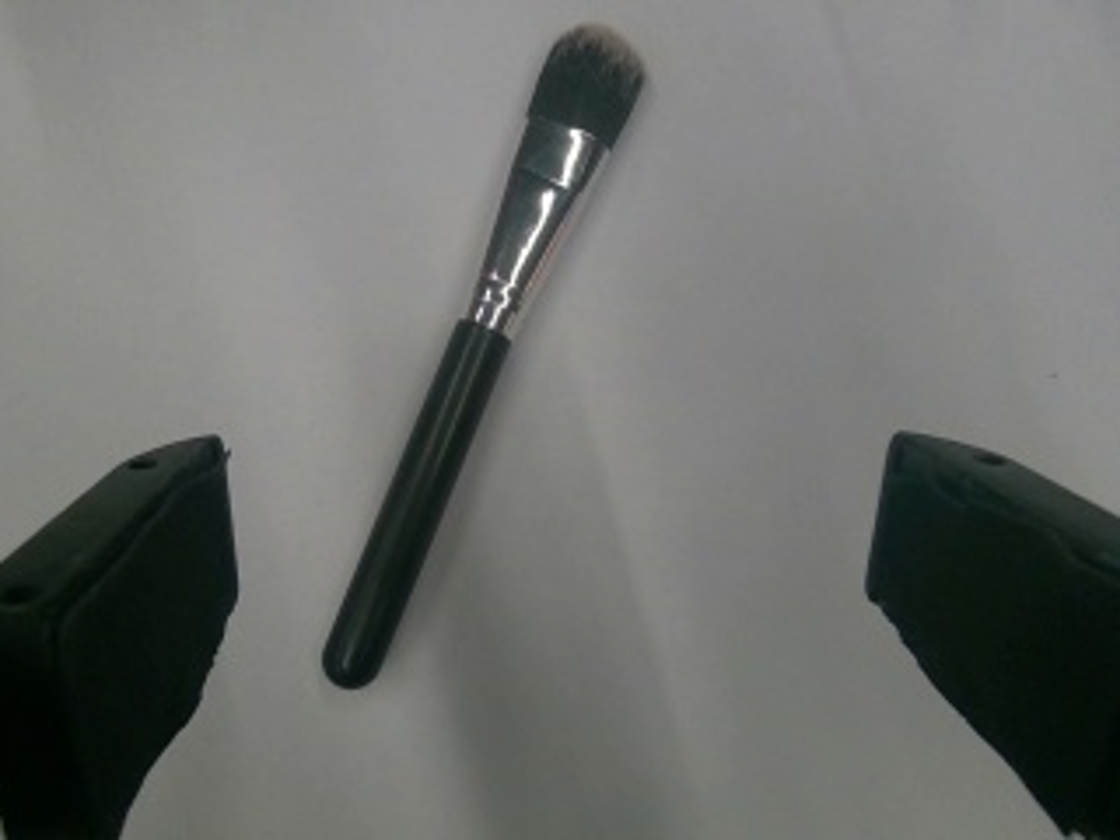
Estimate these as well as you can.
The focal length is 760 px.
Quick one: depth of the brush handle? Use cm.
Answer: 15.0cm
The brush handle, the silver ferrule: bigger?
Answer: the brush handle
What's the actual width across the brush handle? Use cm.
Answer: 1.1cm
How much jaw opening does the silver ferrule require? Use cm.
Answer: 1.5cm
